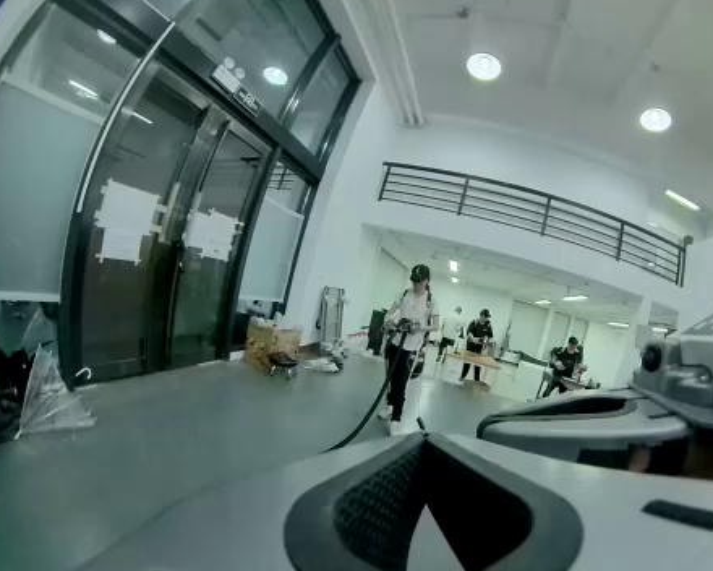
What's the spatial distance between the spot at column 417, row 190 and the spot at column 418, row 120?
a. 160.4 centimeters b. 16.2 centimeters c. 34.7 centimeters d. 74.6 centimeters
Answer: a.
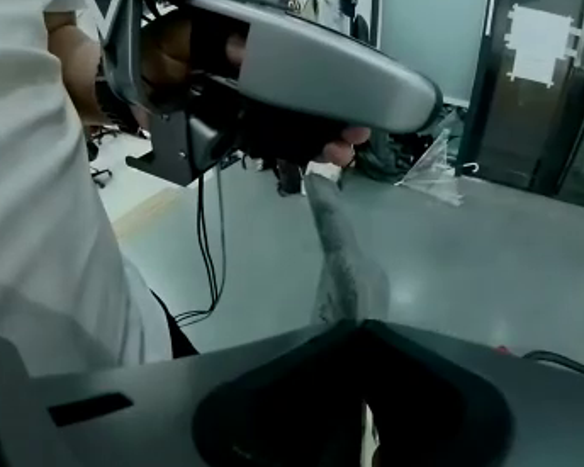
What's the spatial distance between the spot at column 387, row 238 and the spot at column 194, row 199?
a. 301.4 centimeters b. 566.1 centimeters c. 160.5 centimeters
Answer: c.
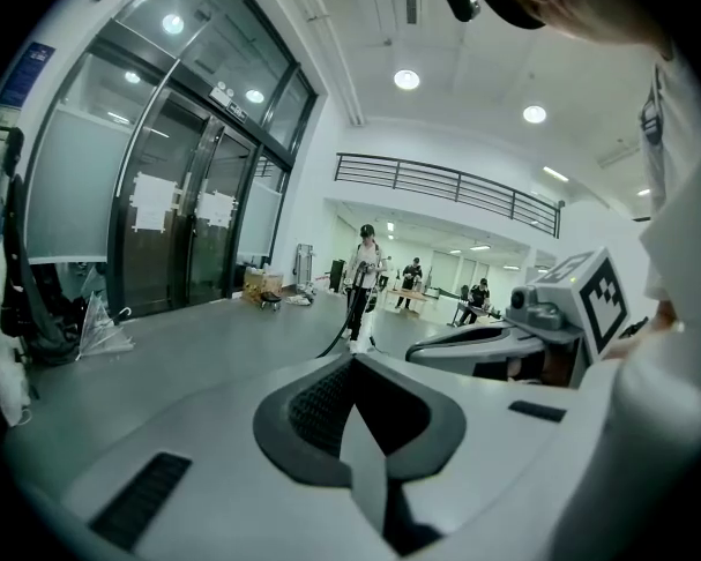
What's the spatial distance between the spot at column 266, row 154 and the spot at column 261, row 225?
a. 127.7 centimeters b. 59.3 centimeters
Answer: a.
